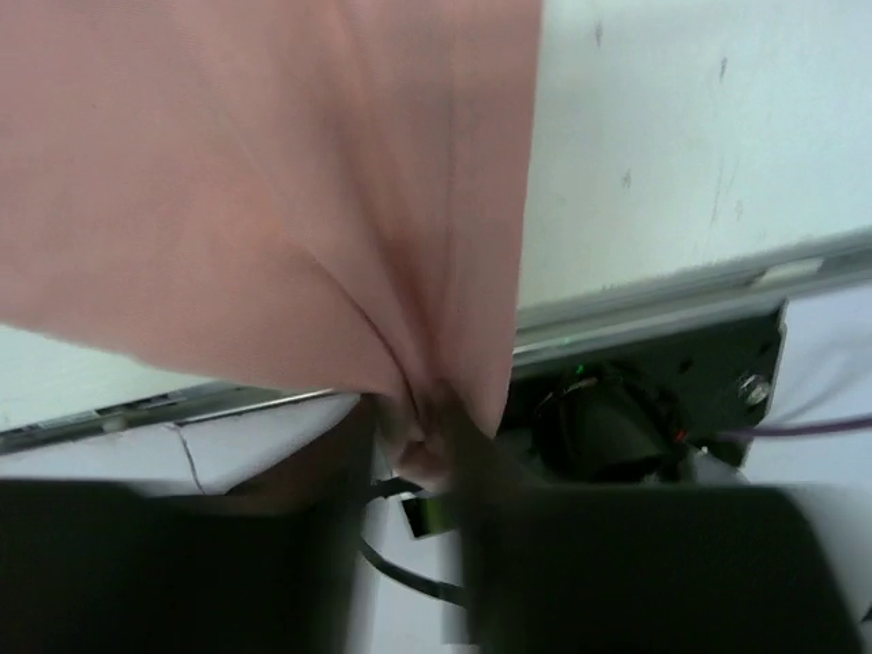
Robot, how far are your fingertips from the pink cloth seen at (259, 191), in centimeters? Just the number.
10.0
